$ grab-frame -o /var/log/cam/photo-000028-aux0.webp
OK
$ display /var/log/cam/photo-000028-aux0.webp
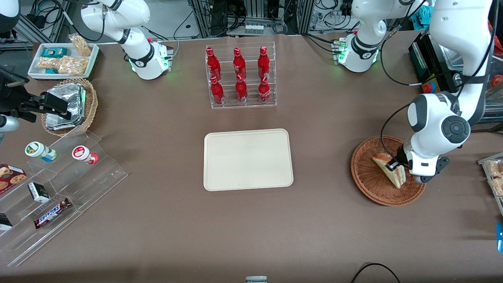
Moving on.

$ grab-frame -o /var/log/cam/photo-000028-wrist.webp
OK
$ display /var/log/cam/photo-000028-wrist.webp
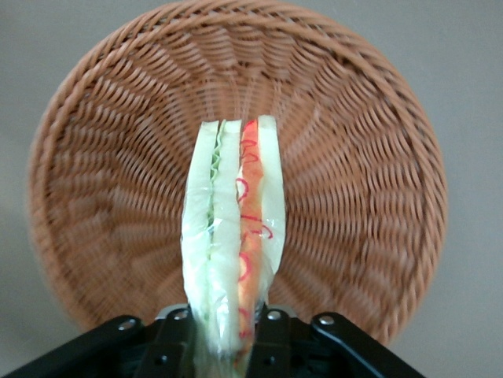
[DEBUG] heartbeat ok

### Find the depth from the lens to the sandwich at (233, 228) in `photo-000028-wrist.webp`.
13.3 cm

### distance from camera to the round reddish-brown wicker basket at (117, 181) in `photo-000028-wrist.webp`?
25.5 cm

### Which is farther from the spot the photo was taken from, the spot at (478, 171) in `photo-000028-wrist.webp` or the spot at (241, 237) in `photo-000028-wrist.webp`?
the spot at (478, 171) in `photo-000028-wrist.webp`

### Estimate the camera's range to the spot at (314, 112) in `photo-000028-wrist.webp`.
23.7 cm

